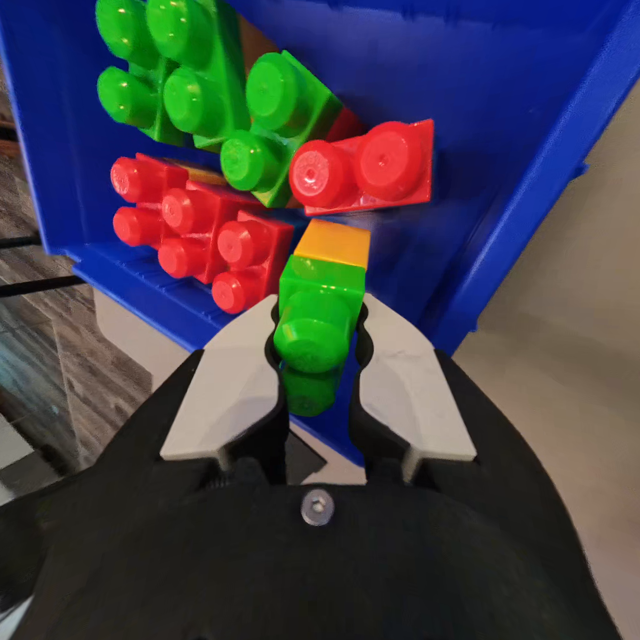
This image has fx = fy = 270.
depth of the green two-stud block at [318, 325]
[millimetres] 88
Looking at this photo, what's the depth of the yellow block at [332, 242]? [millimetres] 121
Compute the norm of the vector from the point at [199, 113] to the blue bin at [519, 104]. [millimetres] 164
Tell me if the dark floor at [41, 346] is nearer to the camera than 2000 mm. no
